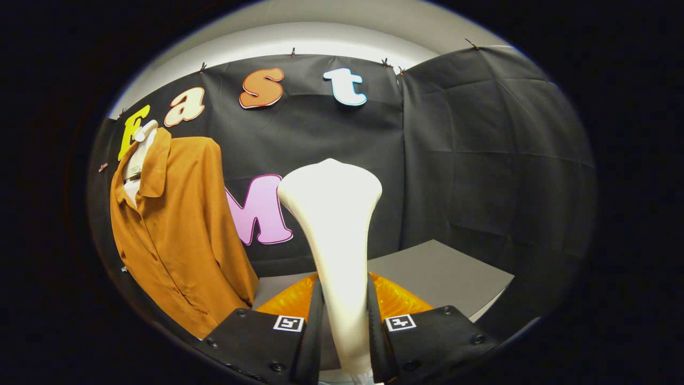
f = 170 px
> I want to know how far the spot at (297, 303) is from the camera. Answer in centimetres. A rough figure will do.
9 centimetres
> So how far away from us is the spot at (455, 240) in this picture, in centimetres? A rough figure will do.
72 centimetres
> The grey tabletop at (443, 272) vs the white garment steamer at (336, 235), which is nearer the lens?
the white garment steamer
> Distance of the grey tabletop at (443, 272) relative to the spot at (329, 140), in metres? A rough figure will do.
0.69 metres
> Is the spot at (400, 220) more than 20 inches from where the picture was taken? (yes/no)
yes
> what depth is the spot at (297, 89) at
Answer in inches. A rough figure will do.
24 inches
